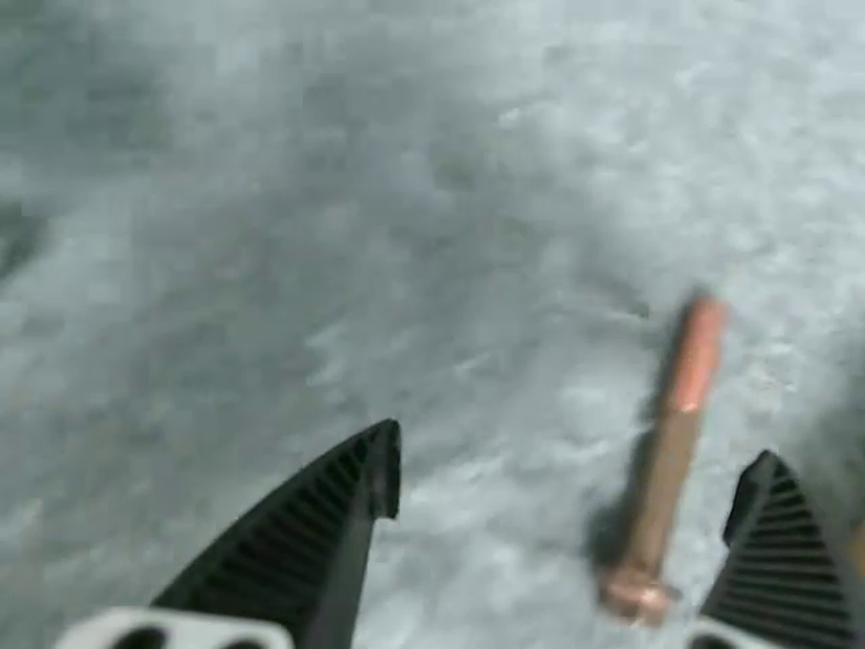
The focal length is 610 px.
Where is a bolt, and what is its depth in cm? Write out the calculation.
Location: (665, 467)
Endpoints: (627, 619), (724, 315)
Size in pixels = √((724 - 627)² + (619 - 315)²) = 319 px
Real size ≈ 7.7 cm
Depth = focal length × real size / size in pixels = 610 × 7.7 / 319 = 14.7 cm
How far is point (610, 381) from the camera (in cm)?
15.2
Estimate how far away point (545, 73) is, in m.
0.157
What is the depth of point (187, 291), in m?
0.144
